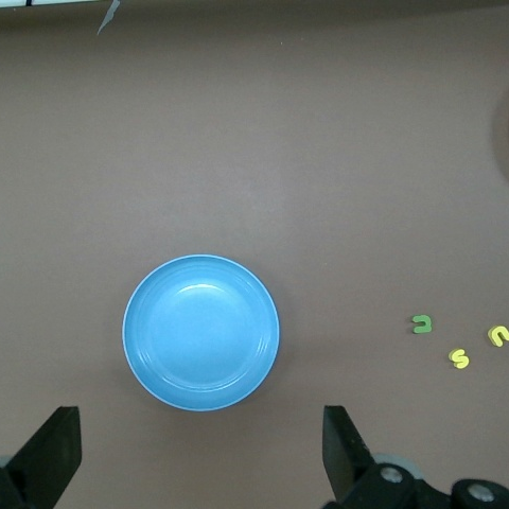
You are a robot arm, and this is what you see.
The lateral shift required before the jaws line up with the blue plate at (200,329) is 2.8 cm to the left.
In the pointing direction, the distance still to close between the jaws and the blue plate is 37.0 cm.
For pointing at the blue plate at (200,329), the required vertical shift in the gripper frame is down.
